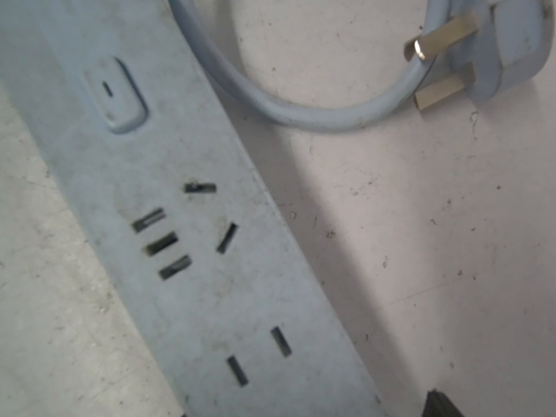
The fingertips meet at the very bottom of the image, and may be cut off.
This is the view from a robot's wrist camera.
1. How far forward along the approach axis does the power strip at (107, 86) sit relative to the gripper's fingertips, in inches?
0.7 inches
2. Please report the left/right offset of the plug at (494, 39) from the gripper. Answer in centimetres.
right 5.1 centimetres
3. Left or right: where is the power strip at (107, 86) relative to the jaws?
left
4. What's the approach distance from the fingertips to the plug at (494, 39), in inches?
1.7 inches
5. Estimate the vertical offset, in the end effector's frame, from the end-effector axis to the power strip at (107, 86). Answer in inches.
up 3.3 inches
